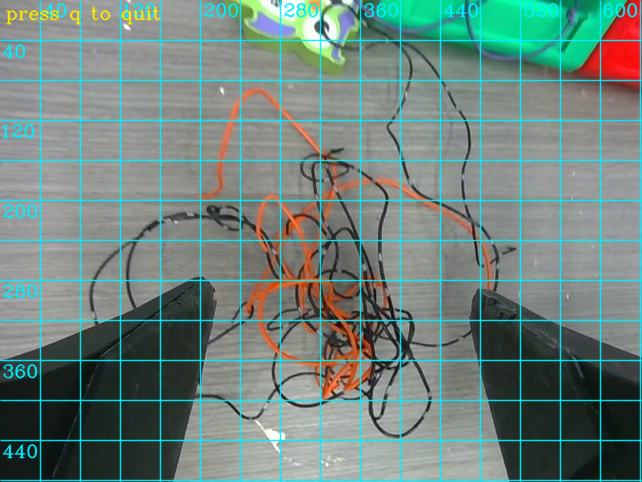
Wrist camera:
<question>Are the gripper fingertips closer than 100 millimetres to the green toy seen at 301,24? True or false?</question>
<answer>false</answer>
